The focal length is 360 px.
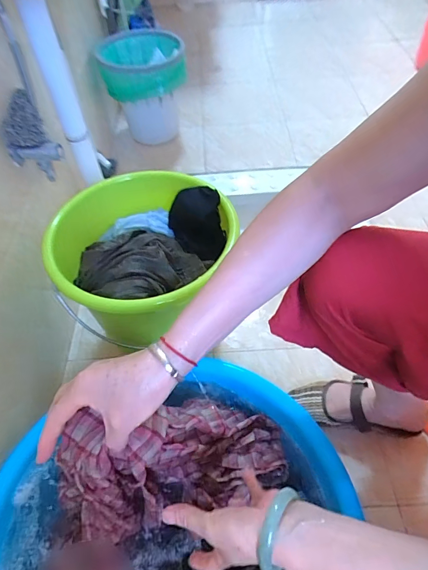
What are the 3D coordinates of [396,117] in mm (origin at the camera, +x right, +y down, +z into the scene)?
(141, -130, 281)

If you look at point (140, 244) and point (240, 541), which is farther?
point (140, 244)

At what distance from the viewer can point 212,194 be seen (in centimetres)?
63.7

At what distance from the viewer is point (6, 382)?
570mm

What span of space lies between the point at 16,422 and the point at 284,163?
1018mm

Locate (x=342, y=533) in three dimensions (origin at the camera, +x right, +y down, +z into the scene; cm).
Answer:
(10.0, 19.4, 28.1)

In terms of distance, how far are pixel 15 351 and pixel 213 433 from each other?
362 mm

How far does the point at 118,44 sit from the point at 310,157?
68.2 centimetres

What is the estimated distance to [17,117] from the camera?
1.966 feet

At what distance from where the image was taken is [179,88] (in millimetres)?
1124

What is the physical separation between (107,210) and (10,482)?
1.582ft

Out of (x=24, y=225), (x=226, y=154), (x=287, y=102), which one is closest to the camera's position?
(x=24, y=225)

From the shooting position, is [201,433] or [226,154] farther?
[226,154]

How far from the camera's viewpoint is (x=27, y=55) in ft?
2.203

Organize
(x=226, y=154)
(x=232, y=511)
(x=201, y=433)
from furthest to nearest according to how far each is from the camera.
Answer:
(x=226, y=154) > (x=201, y=433) > (x=232, y=511)

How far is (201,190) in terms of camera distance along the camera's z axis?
2.128ft

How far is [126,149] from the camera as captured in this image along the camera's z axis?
1302 mm

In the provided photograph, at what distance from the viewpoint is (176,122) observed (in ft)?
4.124

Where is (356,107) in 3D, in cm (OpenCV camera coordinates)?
(57.0, -71.4, 145.2)

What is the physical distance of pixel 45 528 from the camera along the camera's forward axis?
49.9 centimetres

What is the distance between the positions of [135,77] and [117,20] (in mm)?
290

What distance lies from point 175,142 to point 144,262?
0.883m

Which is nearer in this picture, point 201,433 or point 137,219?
point 201,433
